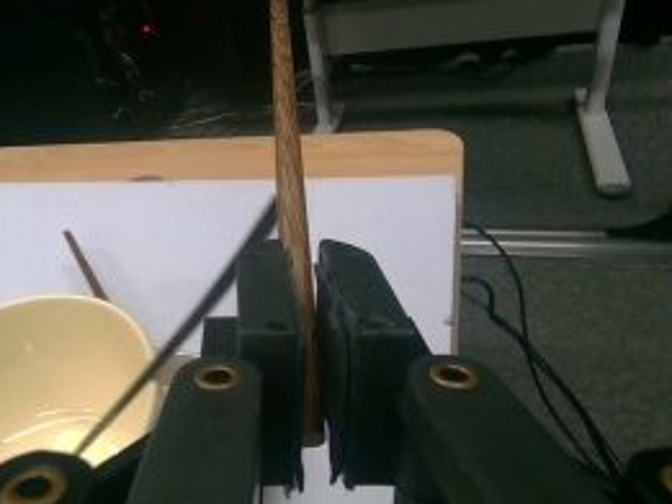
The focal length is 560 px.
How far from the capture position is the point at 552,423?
3.224 feet

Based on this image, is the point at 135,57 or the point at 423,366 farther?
the point at 135,57

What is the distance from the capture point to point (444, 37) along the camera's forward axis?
161.5 cm

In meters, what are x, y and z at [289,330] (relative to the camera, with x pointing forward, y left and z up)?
(0.075, 0.006, -0.011)

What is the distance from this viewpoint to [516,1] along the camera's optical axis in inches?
60.30

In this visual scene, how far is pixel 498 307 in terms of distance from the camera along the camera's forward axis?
1.19m

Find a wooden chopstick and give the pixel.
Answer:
[289,137]

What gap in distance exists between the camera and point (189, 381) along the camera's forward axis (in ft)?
0.22

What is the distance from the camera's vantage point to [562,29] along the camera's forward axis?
5.158 feet

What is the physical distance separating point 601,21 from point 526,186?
46.8 centimetres

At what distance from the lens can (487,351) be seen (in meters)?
1.11

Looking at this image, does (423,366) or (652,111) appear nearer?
(423,366)

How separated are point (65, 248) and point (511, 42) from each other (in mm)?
1915

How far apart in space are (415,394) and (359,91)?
2.01 metres

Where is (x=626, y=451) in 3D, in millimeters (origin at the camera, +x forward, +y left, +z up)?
(938, -444, -309)

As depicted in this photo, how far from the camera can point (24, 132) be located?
4.988 feet

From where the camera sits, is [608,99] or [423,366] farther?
[608,99]

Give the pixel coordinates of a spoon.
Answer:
(184, 330)

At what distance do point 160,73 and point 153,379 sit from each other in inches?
78.54
